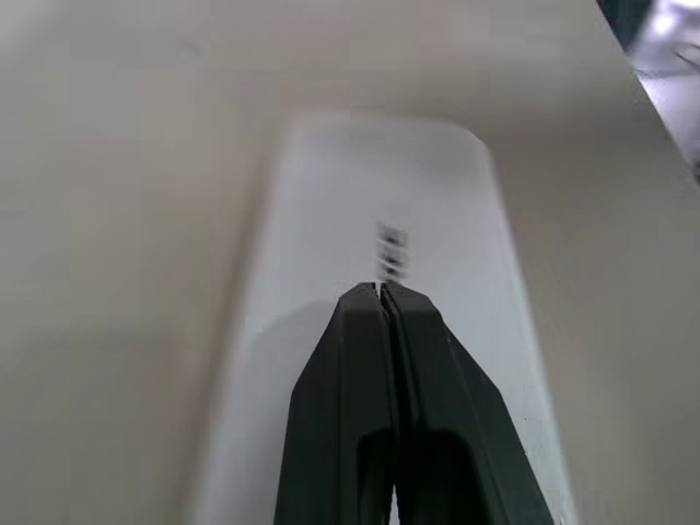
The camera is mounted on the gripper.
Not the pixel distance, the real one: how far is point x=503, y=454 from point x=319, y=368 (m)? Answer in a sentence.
I get 0.029 metres.

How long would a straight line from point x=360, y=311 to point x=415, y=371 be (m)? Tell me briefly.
Around 0.016 metres, point to point.

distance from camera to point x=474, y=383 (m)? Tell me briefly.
Looks like 0.065 metres.

